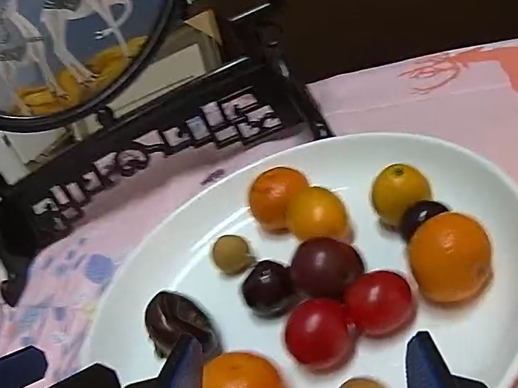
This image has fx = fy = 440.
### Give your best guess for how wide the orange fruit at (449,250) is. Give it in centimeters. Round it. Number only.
4

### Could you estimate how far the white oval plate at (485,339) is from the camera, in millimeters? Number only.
175

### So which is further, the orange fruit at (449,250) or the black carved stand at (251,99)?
black carved stand

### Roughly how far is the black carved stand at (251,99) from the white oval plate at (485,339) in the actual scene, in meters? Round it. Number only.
0.32

